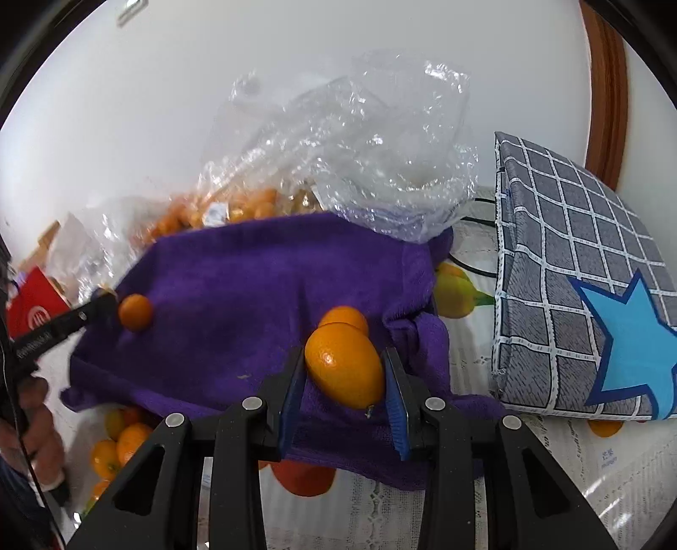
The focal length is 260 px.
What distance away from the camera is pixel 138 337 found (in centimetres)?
20.0

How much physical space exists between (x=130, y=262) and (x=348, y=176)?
0.363m

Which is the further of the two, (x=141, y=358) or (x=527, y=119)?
(x=527, y=119)

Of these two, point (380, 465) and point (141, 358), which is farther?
point (141, 358)

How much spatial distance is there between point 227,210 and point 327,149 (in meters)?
0.163

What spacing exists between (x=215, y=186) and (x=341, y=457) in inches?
16.09

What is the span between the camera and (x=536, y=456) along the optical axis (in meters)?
0.046

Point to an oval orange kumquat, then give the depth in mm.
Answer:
(345, 364), 102 mm

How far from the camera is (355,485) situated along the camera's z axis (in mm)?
107

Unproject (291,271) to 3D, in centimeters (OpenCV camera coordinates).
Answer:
(-4.8, -1.5, 24.0)

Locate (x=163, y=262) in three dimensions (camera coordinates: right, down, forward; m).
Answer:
(-0.234, -0.033, 0.281)

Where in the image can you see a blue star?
(637, 345)

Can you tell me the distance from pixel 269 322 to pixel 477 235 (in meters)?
0.222

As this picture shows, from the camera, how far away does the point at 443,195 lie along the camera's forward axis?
0.683 ft

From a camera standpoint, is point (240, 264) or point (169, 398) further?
point (240, 264)

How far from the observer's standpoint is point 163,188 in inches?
16.71

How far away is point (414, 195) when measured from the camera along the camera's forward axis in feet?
0.747

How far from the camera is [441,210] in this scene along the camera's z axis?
7.95 inches

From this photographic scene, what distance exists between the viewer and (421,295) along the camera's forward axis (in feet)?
0.517
